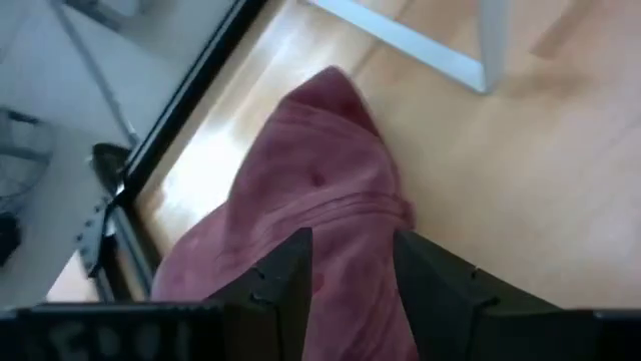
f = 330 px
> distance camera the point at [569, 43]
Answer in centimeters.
about 17.4 centimeters
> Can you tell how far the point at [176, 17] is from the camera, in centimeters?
about 193.0 centimeters
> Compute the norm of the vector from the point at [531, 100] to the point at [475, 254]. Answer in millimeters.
about 90 millimeters
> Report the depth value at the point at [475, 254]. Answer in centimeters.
about 17.7 centimeters
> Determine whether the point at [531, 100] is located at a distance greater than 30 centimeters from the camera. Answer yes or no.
no
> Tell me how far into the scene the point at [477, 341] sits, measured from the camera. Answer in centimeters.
about 5.8 centimeters
